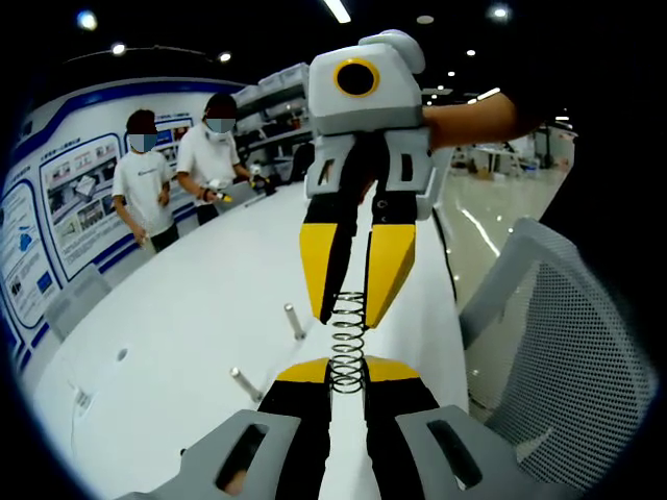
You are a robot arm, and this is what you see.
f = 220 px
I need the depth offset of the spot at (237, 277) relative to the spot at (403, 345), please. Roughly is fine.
0.23 metres
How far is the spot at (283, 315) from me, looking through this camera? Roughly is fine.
0.35 metres
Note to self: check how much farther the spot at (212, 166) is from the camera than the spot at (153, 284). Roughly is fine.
0.61 metres
